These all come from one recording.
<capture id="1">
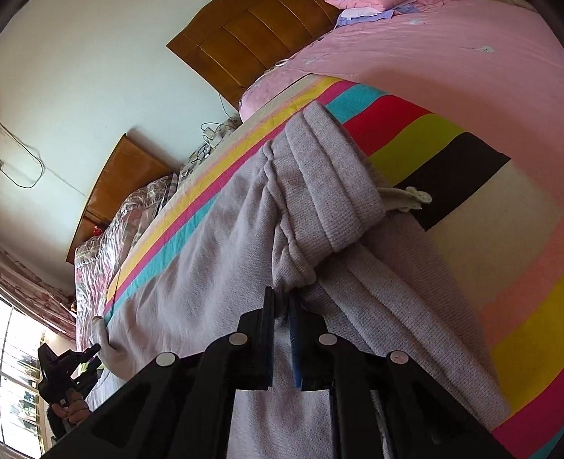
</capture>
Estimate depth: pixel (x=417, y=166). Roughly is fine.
129 mm.
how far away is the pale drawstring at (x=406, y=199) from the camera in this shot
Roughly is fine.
118 mm.
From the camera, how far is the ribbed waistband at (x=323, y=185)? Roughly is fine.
112 mm.
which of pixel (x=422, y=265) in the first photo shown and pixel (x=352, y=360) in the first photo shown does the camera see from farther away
Pixel (x=422, y=265) in the first photo shown.
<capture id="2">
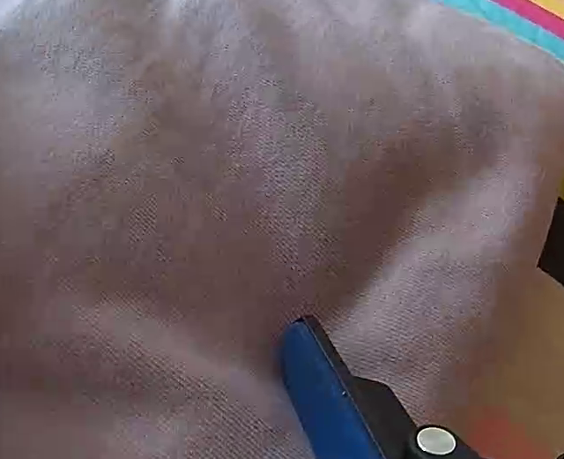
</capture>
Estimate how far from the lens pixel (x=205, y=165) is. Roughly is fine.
139 mm.
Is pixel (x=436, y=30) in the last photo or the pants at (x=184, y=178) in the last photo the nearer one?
The pants at (x=184, y=178) in the last photo.
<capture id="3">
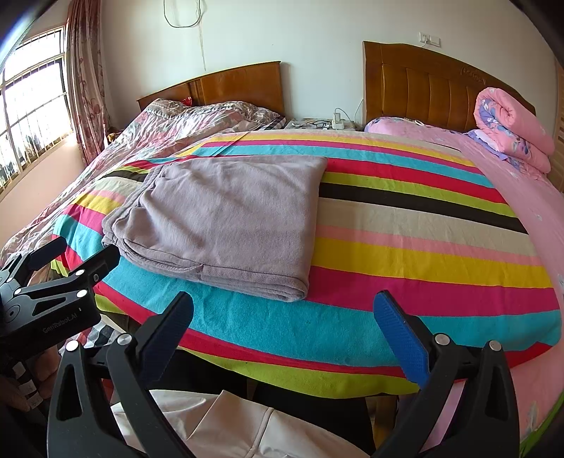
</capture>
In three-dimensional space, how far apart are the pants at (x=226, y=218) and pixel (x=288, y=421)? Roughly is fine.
248 mm.
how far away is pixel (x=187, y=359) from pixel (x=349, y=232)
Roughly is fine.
299 mm.
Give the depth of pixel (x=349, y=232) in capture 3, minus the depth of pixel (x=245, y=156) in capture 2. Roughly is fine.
121 mm.
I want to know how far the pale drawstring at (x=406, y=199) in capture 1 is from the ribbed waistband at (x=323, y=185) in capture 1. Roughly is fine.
51 mm.
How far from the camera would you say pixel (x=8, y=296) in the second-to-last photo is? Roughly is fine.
109 mm.
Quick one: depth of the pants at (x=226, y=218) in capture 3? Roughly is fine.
241 mm.
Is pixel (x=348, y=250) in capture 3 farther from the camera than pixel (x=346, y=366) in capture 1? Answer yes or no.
Yes.
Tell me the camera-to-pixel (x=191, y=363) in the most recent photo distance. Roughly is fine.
266 mm.
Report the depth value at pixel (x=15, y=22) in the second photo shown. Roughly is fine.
161 mm.
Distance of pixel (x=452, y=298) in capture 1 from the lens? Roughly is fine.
84 mm.
